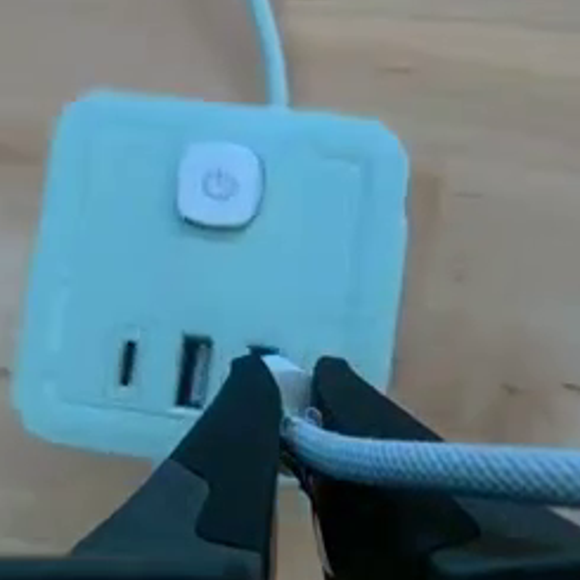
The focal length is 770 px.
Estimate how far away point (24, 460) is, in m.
0.226
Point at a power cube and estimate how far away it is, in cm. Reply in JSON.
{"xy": [221, 275], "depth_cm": 13.7}
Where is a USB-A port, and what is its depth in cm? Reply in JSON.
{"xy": [192, 370], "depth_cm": 13.6}
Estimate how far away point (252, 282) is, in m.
0.136
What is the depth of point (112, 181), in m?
0.142
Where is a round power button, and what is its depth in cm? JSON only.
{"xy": [221, 188], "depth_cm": 13.8}
